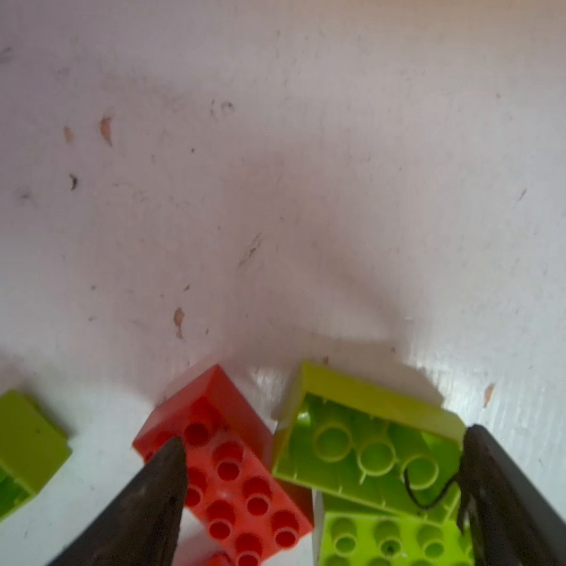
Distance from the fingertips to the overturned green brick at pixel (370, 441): twenty-seven millimetres.
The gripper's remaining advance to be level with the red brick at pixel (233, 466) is ten millimetres.
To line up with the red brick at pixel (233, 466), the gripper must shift left.
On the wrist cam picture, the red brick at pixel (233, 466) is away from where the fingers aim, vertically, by sixteen millimetres down.
